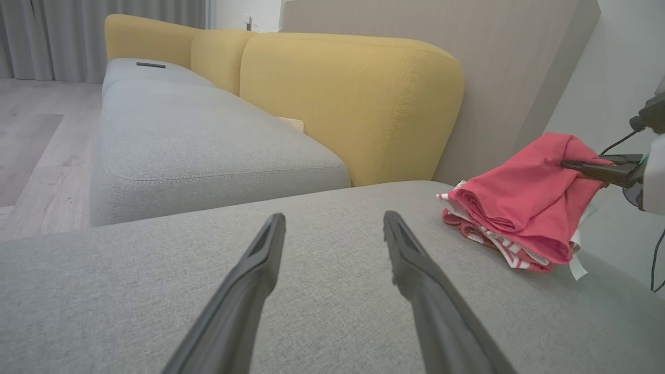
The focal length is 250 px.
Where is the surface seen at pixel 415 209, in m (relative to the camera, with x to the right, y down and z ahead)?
(0.136, 0.018, 0.414)

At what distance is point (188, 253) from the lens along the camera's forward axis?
9.13 inches

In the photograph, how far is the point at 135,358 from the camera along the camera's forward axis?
143 mm

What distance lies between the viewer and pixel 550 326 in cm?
23.7

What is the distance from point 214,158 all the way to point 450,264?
1.525 ft

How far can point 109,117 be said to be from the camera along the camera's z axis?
663 mm

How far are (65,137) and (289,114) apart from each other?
1242 millimetres

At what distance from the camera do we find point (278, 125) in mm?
830

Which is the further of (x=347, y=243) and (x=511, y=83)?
(x=511, y=83)

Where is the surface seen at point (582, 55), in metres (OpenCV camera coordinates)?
(0.715, -0.410, 0.682)

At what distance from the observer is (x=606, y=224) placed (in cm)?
69.2

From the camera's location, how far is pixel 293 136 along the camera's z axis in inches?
29.79

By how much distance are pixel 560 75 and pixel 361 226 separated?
77.6cm

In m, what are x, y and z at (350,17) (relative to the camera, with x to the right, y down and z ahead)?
(0.081, -0.818, 1.129)

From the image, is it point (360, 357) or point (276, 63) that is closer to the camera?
point (360, 357)

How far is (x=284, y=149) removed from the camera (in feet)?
2.07

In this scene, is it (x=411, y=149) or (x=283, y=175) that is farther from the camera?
(x=411, y=149)

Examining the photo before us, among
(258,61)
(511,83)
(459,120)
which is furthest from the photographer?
(258,61)

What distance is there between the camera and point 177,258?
223 mm

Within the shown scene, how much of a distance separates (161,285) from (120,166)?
0.37 meters

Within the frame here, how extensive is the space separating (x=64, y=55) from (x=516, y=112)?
12.172 feet

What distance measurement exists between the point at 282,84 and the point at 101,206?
0.81 meters

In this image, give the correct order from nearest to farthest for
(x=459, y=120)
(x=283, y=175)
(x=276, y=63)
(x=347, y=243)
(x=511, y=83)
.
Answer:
1. (x=347, y=243)
2. (x=283, y=175)
3. (x=511, y=83)
4. (x=459, y=120)
5. (x=276, y=63)
